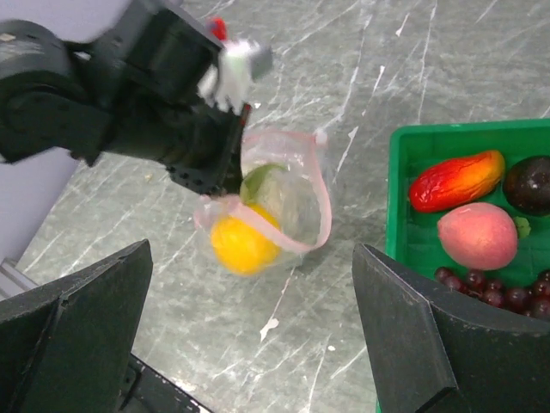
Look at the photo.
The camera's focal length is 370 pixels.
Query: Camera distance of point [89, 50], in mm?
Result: About 262 mm.
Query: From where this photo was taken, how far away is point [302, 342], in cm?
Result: Point [302, 342] sits about 45.6 cm away.
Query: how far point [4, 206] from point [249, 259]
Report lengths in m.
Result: That's roughly 0.537 m.
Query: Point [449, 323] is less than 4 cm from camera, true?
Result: No
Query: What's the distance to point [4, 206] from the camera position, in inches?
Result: Close to 25.9 in.
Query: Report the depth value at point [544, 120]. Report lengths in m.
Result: I'd estimate 0.404 m.
